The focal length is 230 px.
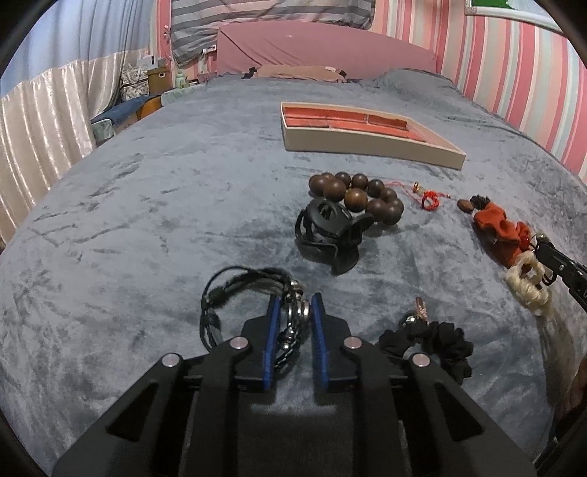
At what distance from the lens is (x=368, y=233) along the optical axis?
187mm

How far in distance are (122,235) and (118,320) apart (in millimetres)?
92

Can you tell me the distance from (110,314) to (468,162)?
2.059ft

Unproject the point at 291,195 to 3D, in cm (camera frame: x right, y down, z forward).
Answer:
(-0.3, -4.4, 22.0)

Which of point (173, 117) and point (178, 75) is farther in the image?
point (178, 75)

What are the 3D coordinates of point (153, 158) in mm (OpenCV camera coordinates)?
(-218, -127, 283)

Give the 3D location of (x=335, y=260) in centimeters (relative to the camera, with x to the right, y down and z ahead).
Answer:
(2.9, 1.4, 15.5)

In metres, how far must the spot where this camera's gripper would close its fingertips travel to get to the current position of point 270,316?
0.038

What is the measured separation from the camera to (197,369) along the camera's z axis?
0.209 feet

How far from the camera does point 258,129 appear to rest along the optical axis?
0.373m

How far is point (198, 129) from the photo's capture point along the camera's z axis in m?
0.378

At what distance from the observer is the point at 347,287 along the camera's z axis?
149 millimetres

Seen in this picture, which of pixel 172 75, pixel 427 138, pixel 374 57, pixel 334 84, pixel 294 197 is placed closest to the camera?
pixel 294 197

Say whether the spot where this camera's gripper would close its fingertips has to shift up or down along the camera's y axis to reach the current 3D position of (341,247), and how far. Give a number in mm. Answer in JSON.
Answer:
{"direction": "up", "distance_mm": 30}

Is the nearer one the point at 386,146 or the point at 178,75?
the point at 386,146

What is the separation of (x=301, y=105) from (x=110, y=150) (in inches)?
17.32

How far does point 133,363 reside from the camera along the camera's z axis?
94 millimetres

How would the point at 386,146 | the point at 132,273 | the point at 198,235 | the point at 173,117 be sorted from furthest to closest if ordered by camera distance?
the point at 173,117, the point at 386,146, the point at 198,235, the point at 132,273

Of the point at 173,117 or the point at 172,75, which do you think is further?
the point at 172,75

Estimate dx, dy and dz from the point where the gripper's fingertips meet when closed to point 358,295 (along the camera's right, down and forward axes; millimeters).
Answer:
(43, 2, 14)

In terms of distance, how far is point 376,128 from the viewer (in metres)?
0.435

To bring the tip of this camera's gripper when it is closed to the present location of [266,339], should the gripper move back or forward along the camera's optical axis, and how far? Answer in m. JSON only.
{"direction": "back", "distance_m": 0.052}

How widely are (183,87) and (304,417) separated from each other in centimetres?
218.8

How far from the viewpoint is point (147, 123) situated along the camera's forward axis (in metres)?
0.459

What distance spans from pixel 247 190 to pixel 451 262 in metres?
0.207

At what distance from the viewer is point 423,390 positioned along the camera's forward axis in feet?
0.156

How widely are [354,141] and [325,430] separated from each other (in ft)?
1.045
